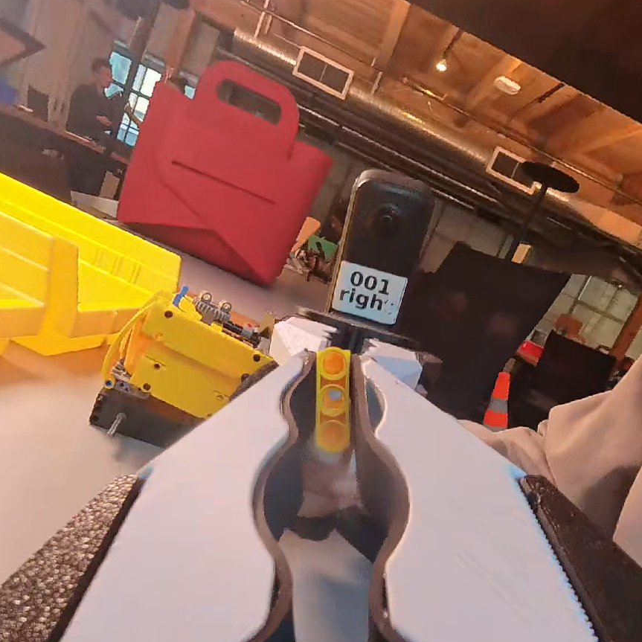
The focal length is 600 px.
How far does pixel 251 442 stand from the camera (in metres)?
0.102

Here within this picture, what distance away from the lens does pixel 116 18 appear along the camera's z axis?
5.215m

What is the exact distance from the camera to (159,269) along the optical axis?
0.704 meters

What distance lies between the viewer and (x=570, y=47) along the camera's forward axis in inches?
159.84

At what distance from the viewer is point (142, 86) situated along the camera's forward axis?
17.058 ft
